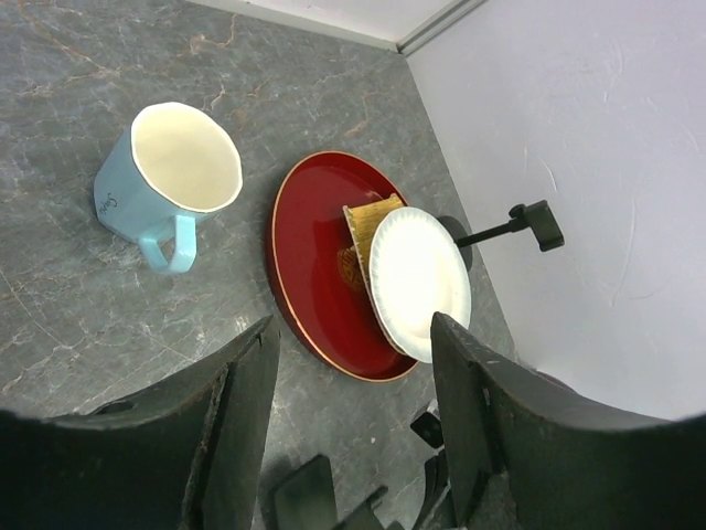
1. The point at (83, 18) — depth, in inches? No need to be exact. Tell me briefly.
15 in or so.
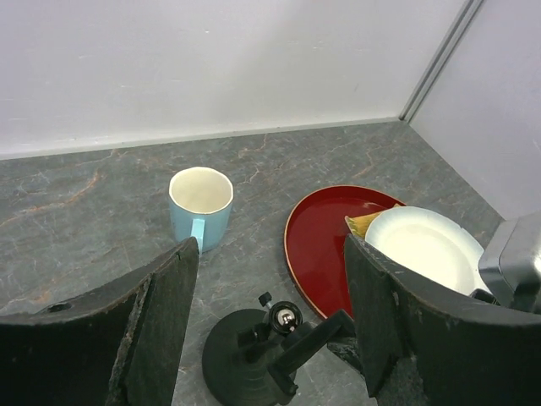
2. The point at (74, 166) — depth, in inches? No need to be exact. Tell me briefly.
22 in or so.
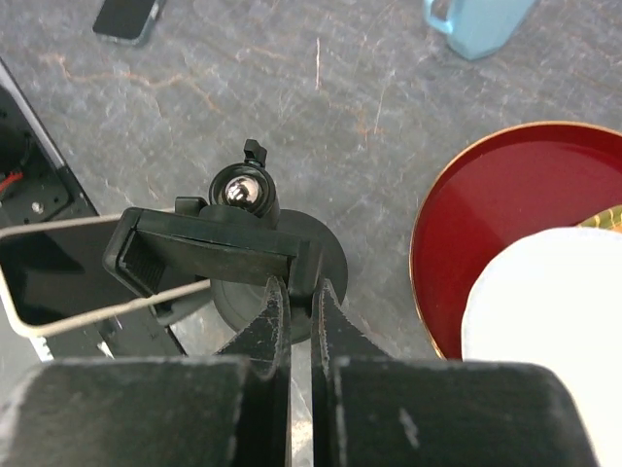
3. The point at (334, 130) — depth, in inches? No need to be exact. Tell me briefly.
17 in or so.
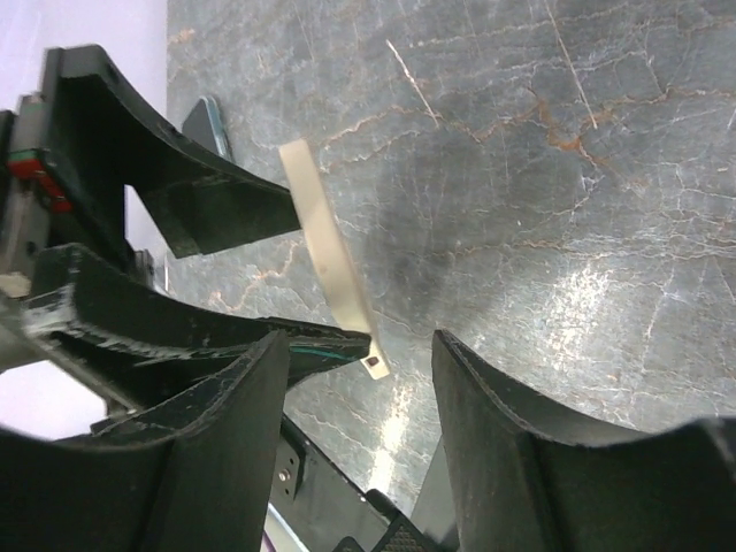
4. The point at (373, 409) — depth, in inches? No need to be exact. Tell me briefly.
14 in or so.
